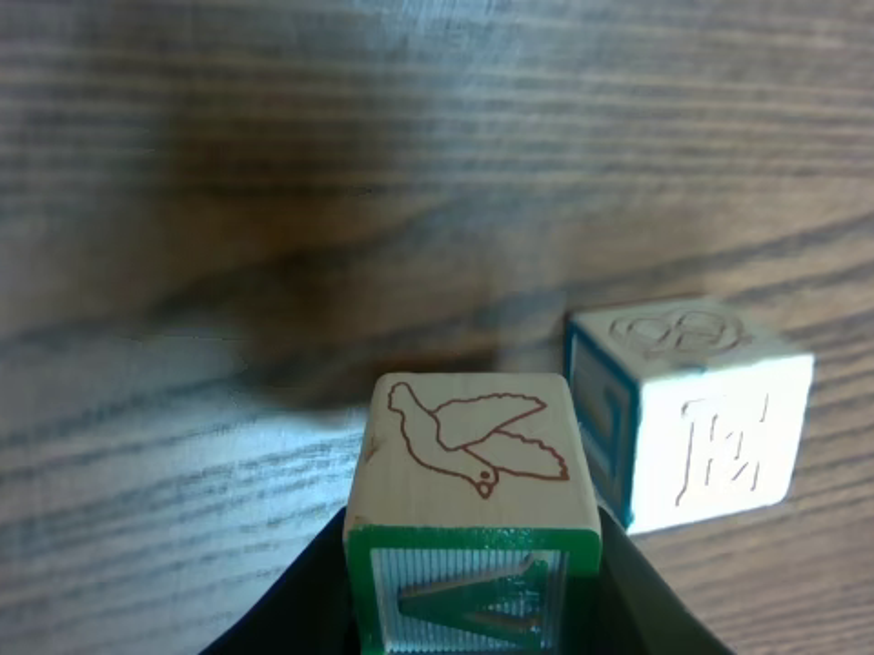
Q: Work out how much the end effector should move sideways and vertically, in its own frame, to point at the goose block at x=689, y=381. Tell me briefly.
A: Shift 1.4 in right and 1.0 in up.
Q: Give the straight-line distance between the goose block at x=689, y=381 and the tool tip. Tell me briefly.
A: My estimate: 1.7 in.
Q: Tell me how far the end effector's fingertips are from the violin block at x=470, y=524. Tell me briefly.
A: About 1.1 in straight-line.
